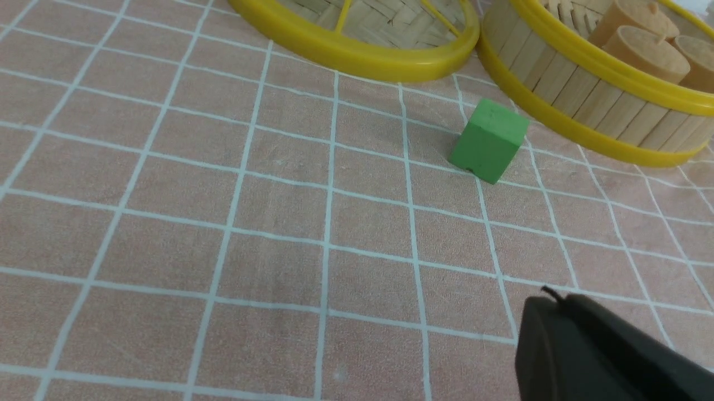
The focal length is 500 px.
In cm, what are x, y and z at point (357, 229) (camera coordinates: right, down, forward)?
(-0.1, 1.2, 26.4)

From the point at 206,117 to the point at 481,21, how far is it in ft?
0.974

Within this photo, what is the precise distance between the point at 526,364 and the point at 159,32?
30.6 centimetres

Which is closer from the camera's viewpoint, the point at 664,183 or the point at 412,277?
the point at 412,277

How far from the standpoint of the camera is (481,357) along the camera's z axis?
0.235m

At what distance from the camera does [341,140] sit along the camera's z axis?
30.8 centimetres

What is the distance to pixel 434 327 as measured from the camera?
23.8 centimetres

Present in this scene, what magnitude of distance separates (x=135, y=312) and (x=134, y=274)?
0.058ft

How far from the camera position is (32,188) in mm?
224

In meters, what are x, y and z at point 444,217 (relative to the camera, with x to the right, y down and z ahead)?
(0.049, 0.006, 0.290)

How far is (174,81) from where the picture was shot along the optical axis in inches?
11.71

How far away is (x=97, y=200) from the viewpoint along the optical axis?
0.753ft

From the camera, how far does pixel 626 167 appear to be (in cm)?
38.5

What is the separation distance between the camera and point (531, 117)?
393 mm

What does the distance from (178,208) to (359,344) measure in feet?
0.348

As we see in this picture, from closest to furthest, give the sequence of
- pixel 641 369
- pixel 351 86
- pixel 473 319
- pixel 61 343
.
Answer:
pixel 641 369 < pixel 61 343 < pixel 473 319 < pixel 351 86

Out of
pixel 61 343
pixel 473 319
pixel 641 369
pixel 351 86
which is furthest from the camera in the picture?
pixel 351 86

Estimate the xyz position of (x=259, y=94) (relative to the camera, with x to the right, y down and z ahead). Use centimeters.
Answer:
(-6.2, -7.0, 31.3)

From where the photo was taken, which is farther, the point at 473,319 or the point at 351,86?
the point at 351,86

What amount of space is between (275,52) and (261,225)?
15.4cm

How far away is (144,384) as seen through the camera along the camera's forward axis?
184 mm

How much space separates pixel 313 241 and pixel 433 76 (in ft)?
0.631

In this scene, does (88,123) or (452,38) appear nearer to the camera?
(88,123)
